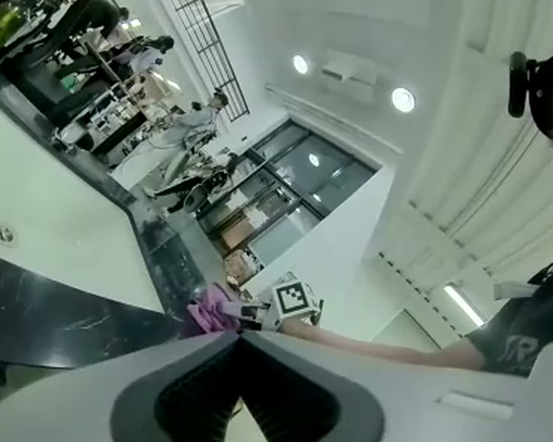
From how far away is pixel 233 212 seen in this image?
5604 millimetres

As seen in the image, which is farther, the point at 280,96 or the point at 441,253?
the point at 280,96

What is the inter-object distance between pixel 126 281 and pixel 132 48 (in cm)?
305.7

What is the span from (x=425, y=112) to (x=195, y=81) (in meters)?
5.613

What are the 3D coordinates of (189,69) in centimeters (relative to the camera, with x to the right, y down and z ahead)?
(-207.7, -387.1, 475.1)

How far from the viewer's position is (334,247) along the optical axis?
453.5 cm

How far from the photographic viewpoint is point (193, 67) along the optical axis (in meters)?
4.813

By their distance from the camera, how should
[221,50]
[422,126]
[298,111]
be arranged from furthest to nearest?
[298,111] > [221,50] > [422,126]

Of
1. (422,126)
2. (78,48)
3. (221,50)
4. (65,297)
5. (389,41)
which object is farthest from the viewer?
(221,50)

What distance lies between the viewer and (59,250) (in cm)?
18.4

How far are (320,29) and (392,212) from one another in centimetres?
471.3

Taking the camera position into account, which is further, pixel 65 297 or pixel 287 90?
pixel 287 90

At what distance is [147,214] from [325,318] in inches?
158.38

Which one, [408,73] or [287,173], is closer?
[408,73]

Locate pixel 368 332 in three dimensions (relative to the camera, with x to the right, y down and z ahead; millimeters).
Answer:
(1679, 1960, 3750)

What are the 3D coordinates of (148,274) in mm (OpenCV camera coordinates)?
(-232, 100, 365)

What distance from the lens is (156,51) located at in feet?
7.030

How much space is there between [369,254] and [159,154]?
385.8 centimetres

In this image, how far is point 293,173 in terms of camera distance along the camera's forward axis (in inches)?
232.13

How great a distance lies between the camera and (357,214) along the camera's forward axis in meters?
4.752

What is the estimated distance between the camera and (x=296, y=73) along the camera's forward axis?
19.352 feet

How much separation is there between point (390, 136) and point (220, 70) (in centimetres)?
477.3

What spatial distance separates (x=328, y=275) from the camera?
430.7 centimetres
